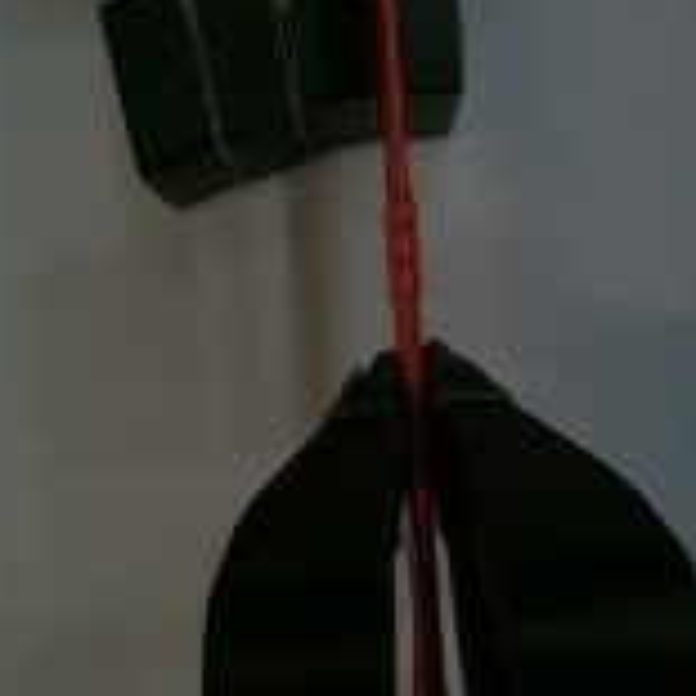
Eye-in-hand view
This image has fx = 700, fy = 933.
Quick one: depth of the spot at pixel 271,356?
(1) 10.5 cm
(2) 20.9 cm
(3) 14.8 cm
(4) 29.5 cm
2

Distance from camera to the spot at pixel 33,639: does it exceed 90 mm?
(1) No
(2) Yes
2

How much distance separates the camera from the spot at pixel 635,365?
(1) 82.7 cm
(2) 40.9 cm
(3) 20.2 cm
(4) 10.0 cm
3

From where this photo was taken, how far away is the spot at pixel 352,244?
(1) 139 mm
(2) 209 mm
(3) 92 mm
2

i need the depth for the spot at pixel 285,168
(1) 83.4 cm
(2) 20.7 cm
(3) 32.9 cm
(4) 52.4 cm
2

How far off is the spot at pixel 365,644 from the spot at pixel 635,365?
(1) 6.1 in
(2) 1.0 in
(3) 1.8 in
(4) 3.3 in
1

